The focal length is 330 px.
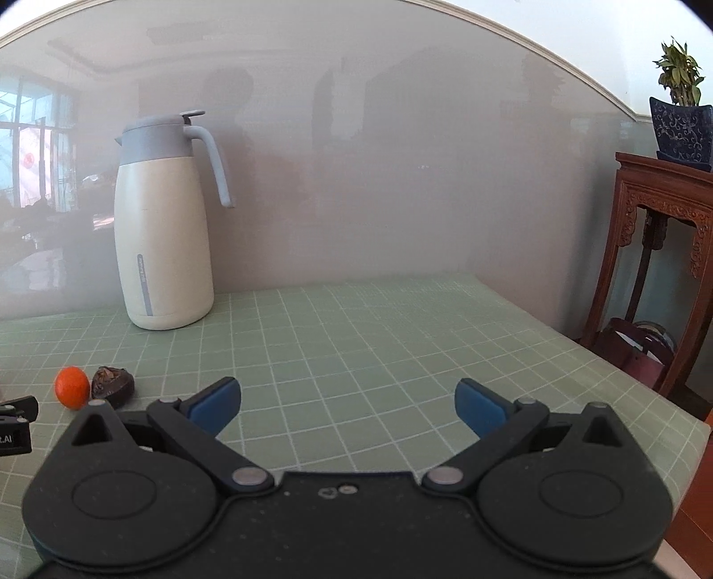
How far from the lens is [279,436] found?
0.780 feet

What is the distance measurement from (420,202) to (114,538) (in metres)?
0.588

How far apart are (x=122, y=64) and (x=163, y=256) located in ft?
1.107

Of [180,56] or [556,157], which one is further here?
[556,157]

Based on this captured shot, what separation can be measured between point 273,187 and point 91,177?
301 millimetres

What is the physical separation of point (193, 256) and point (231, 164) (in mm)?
161

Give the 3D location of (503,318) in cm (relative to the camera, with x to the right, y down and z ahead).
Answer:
(22.3, 2.3, 44.2)

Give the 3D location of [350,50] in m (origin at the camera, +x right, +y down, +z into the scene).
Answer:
(0.001, -0.405, 0.420)

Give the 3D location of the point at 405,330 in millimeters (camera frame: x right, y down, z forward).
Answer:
(69, 34, 404)

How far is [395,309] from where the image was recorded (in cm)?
45.6

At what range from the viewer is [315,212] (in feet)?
1.660

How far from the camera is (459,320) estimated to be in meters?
0.431

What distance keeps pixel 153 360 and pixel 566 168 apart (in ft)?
2.987

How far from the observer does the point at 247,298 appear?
1.537ft

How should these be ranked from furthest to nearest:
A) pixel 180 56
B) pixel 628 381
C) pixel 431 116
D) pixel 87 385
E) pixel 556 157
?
1. pixel 556 157
2. pixel 431 116
3. pixel 180 56
4. pixel 628 381
5. pixel 87 385

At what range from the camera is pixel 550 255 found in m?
0.717

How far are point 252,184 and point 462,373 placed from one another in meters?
0.385

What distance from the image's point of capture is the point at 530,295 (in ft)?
2.412

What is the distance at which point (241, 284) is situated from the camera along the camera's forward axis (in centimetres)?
50.8

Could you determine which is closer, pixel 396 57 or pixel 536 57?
pixel 396 57

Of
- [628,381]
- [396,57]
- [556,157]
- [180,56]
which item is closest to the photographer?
[628,381]

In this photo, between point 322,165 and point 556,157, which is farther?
point 556,157

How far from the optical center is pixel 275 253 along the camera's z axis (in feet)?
1.668
